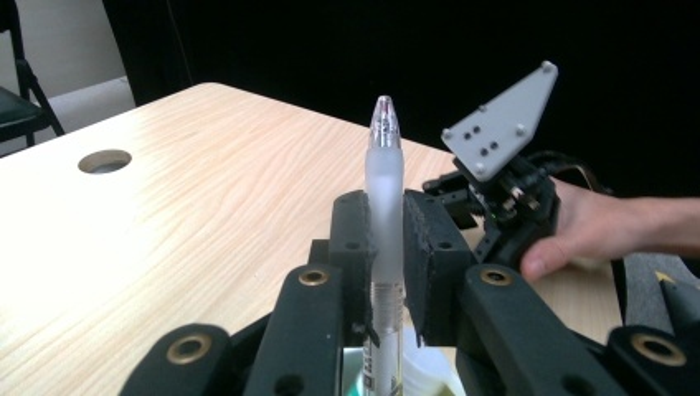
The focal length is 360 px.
Range to the spot at (274, 188)?
Options: 249.6 centimetres | 71.0 centimetres | 133.1 centimetres | 37.8 centimetres
=> 37.8 centimetres
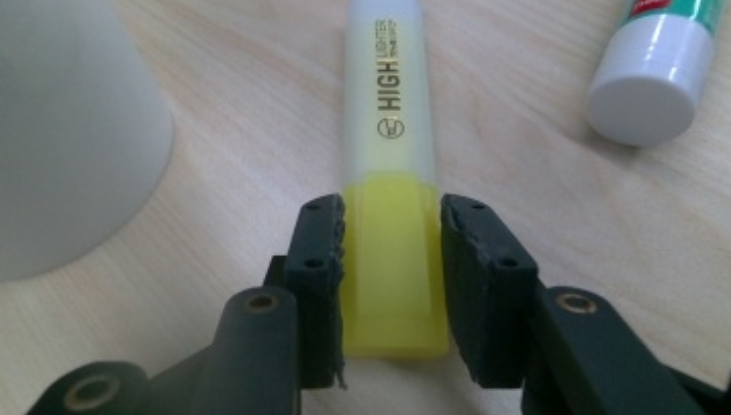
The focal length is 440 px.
Range to the spot at (329, 78)?
Options: 31.3 centimetres | 14.8 centimetres
=> 14.8 centimetres
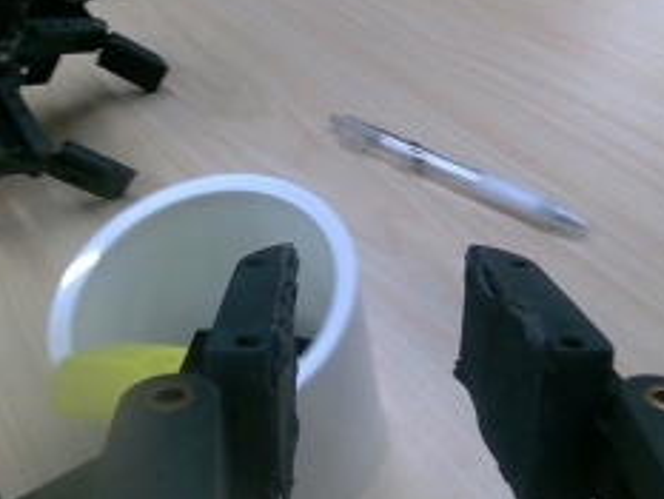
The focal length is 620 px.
Range to the cup near (323, 260)?
Options: 34.3 centimetres | 18.0 centimetres | 65.7 centimetres | 9.4 centimetres
=> 18.0 centimetres
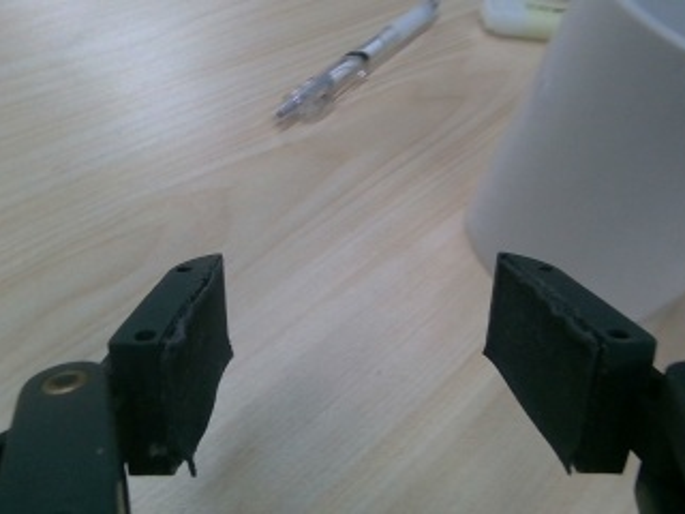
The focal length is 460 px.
Range to the spot at (302, 118)?
Options: 21.4 centimetres | 11.0 centimetres
=> 21.4 centimetres
